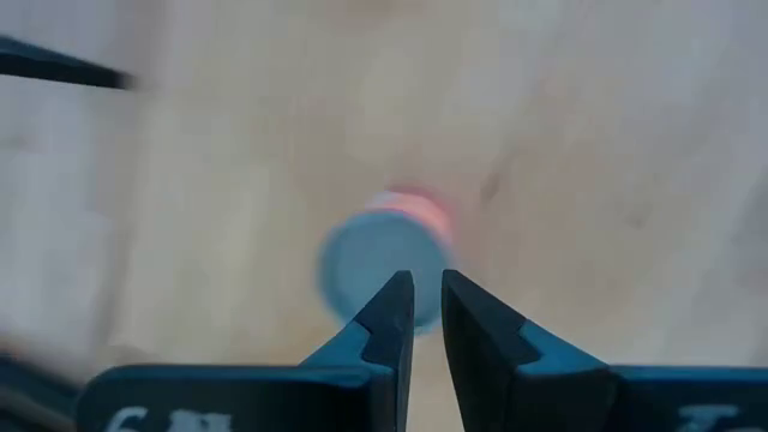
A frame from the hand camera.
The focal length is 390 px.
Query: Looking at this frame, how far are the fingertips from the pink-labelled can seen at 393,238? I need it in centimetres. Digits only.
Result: 6.7
